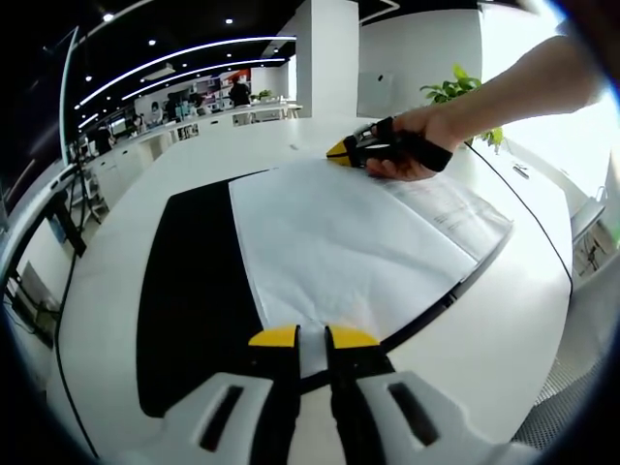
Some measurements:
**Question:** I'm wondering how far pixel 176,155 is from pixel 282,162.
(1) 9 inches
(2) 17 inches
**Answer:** 2

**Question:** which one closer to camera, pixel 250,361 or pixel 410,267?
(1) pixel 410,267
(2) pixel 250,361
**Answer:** 2

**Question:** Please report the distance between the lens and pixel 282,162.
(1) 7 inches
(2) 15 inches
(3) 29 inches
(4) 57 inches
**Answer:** 2

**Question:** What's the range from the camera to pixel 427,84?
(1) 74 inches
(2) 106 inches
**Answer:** 1

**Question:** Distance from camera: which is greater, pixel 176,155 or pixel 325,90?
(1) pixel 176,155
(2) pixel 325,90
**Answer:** 2

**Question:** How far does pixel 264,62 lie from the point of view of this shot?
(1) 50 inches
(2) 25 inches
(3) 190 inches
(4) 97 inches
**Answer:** 3

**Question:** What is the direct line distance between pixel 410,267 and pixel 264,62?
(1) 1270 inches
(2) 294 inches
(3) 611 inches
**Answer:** 2

